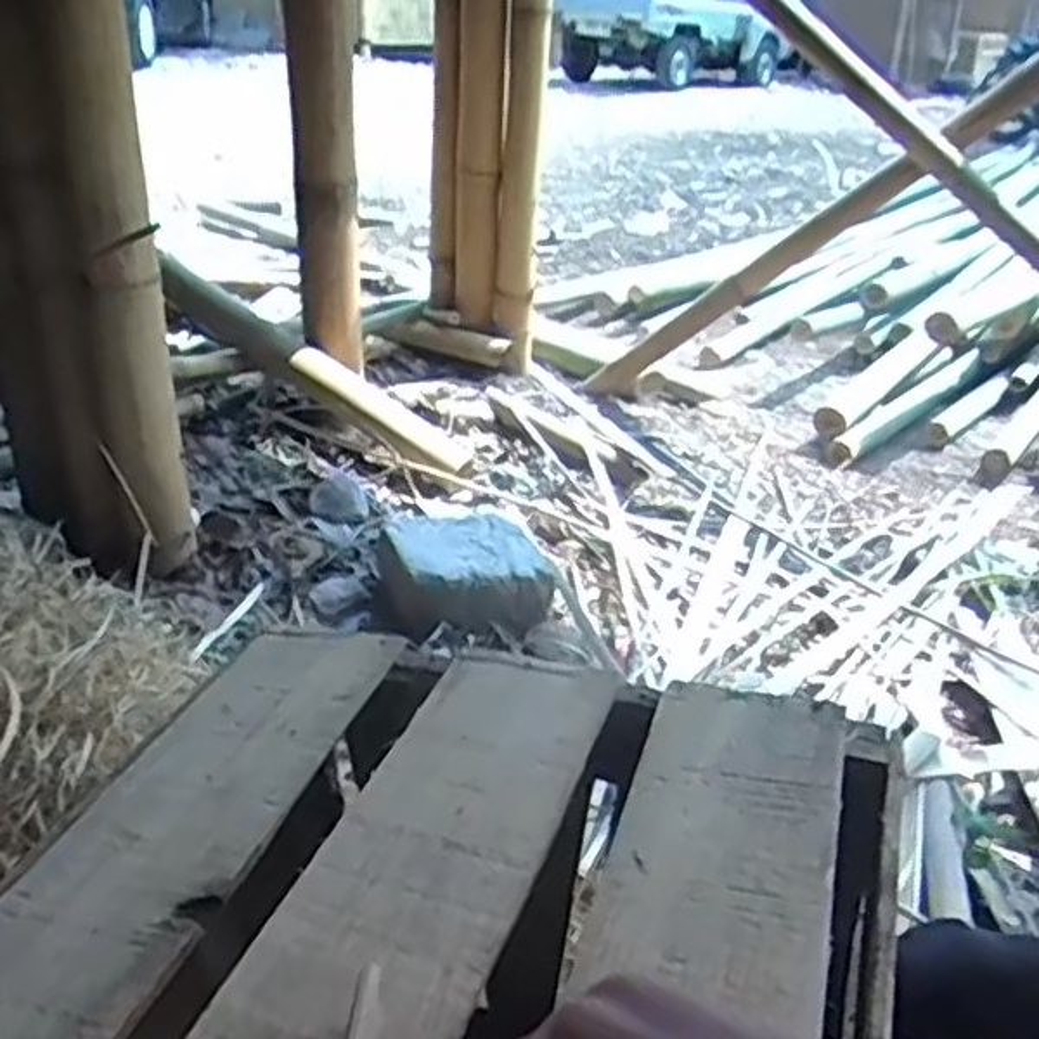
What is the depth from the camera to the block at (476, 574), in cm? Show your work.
Edges: (378, 574), (554, 574)
Actual span across the line of sight ≈ 23.9 cm
Span in the image = 554 - 378 = 176 px
Focal length ≈ 1040 px
Distance from the camera = focal length × actual span / span in the image = 1040 × 23.9 / 176 = 141.2 cm
